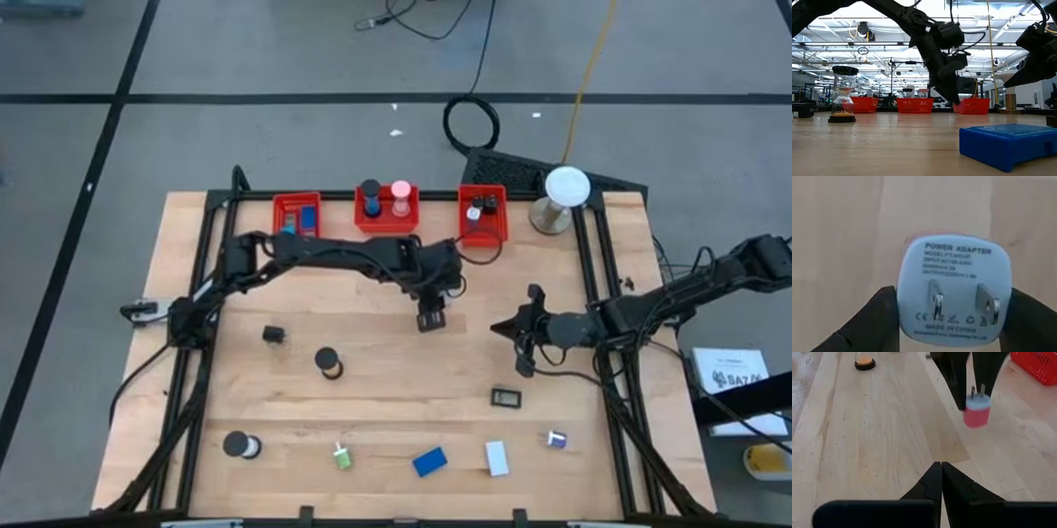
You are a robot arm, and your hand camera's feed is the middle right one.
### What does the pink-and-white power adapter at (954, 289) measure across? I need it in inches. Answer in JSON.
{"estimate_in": 1.2}

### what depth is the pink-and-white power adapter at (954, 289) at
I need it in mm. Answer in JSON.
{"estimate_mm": 96}

